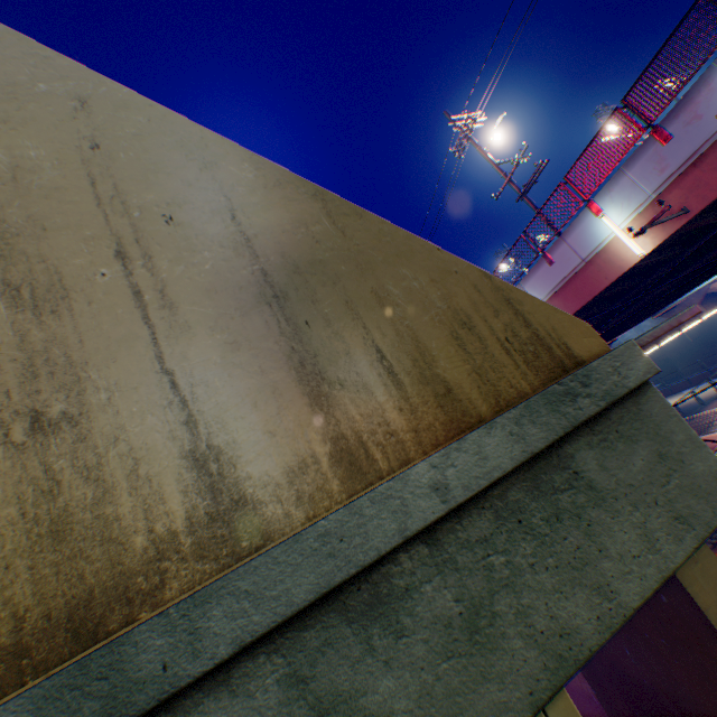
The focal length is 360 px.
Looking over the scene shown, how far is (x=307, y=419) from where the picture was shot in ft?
4.50

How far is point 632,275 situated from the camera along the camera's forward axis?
557 inches

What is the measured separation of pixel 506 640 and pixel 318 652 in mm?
588

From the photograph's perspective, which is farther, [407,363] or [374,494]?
[407,363]

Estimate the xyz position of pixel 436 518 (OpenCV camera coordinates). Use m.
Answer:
(0.26, 0.53, 1.18)

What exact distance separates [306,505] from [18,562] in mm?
836

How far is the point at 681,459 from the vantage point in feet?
4.99

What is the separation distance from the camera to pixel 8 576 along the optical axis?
1.02m

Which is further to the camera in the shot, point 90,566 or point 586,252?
point 586,252

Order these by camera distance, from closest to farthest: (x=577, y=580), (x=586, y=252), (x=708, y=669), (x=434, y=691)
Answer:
(x=434, y=691)
(x=577, y=580)
(x=708, y=669)
(x=586, y=252)

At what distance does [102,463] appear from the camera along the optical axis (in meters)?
1.19

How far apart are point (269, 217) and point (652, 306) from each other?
18.3 meters

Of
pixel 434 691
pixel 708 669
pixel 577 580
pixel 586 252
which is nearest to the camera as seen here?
pixel 434 691

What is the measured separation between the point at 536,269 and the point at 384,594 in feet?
53.7

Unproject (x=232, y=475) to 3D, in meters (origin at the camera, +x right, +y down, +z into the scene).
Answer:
(-0.44, 0.41, 1.24)

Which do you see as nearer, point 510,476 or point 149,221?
point 510,476

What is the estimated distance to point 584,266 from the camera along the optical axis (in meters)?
13.3

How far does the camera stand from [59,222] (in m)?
1.59

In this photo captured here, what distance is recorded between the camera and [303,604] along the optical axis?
1017mm

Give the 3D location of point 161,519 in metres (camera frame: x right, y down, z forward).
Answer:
(-0.63, 0.52, 1.15)

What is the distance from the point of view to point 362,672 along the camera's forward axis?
1.03 meters

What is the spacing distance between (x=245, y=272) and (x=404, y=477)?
112 centimetres

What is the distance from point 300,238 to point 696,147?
1298 cm
